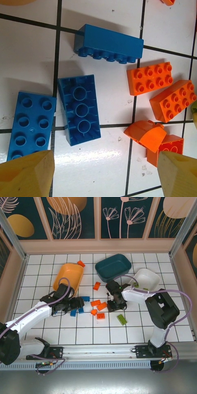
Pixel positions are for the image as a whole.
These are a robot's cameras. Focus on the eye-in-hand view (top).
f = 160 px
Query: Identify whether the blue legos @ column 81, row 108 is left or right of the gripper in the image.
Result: Left.
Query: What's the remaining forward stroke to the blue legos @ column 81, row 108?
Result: Approx. 6.7 centimetres.
